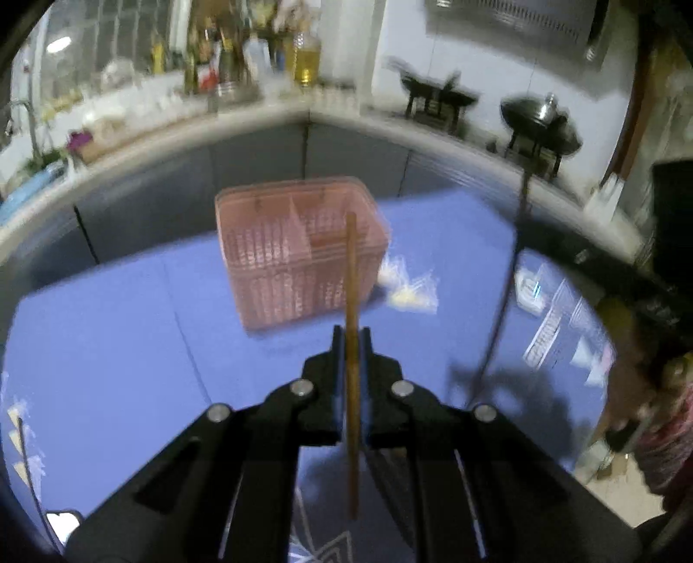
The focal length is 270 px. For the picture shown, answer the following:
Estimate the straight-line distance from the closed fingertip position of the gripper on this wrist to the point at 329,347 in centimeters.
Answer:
15.9

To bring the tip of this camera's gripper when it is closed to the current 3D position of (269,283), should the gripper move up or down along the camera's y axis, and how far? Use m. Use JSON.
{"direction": "up", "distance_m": 0.027}

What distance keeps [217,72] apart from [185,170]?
0.593m

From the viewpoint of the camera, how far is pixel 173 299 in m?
0.277

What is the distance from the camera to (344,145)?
2.543ft

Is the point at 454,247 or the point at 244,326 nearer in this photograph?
the point at 244,326

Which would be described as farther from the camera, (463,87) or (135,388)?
(463,87)

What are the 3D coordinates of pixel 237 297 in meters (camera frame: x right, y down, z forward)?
(-0.097, 0.020, 0.213)

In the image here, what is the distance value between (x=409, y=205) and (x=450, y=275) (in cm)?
21.3

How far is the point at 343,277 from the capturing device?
258 mm

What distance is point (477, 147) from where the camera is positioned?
26.27 inches

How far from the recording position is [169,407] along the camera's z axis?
0.189 metres

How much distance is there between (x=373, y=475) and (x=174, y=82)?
1.269 meters

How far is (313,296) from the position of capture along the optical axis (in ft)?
0.850

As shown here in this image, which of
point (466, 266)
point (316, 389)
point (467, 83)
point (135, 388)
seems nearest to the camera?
point (316, 389)

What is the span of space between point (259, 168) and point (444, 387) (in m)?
0.750

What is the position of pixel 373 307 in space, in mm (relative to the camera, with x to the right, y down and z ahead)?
(29, 42, 333)

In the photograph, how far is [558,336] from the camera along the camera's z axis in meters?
0.355

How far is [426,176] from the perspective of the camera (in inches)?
27.29

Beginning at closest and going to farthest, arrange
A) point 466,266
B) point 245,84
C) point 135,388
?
point 135,388 < point 466,266 < point 245,84

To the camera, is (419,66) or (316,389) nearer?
(316,389)

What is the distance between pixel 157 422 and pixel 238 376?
0.102 meters

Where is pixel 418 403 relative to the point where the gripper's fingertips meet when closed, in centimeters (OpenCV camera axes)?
(2.0, 0.4, -6.0)

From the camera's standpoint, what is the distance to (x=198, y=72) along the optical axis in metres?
0.717

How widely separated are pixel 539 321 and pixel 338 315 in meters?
0.345

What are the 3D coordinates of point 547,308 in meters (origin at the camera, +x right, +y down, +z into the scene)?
(0.367, 0.064, 0.398)

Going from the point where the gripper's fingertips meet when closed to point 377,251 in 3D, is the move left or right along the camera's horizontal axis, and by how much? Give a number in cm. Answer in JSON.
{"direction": "right", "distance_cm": 2.6}
